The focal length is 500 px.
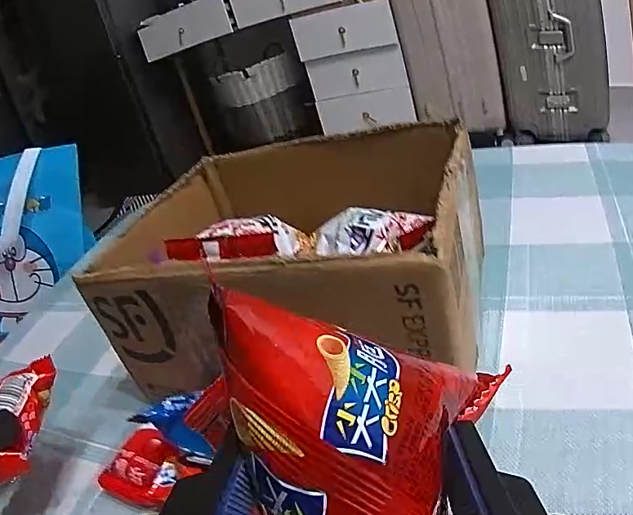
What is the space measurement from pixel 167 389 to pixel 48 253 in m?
0.46

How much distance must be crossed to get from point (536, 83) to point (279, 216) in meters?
1.55

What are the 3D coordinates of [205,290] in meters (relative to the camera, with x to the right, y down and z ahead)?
(-0.054, 0.016, 0.240)

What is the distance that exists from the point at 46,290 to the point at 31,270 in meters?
0.04

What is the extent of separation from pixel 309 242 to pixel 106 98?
2.27 metres

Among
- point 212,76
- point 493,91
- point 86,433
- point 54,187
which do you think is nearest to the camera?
point 86,433

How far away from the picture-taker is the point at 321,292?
0.703 ft

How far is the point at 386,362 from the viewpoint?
110 millimetres

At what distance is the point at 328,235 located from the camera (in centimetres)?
32.8

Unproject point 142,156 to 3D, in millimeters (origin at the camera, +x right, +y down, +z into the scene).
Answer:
(-857, -508, 2341)

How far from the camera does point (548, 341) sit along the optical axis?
288 millimetres

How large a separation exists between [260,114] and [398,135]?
1867 millimetres

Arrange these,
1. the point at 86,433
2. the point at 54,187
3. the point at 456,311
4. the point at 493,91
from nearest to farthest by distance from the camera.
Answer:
the point at 456,311 < the point at 86,433 < the point at 54,187 < the point at 493,91

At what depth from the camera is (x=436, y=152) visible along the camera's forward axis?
0.34 meters

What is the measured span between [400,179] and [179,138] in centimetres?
220.3

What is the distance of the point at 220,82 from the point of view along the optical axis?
208.6cm

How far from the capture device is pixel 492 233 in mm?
407

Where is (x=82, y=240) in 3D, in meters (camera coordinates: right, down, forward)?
(-0.343, -0.031, 0.679)

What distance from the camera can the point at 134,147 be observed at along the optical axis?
2.32 meters

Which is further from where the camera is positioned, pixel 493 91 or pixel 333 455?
pixel 493 91

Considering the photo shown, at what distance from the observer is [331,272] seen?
20.6cm

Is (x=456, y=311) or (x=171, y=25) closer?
(x=456, y=311)

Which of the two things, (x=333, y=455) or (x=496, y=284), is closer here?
(x=333, y=455)
